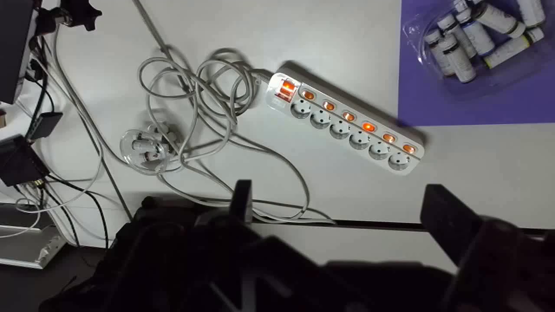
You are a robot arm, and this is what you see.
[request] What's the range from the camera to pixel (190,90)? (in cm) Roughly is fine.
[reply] Estimated at 68cm.
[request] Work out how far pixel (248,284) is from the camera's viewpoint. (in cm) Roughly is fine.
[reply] Estimated at 10cm.
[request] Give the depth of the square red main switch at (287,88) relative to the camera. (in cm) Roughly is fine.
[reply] 59cm or so.
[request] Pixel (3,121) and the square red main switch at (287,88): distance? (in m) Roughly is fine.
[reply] I get 0.80m.
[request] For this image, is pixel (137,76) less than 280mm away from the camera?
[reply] no
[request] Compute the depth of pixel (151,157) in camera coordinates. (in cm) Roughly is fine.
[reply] 75cm or so.
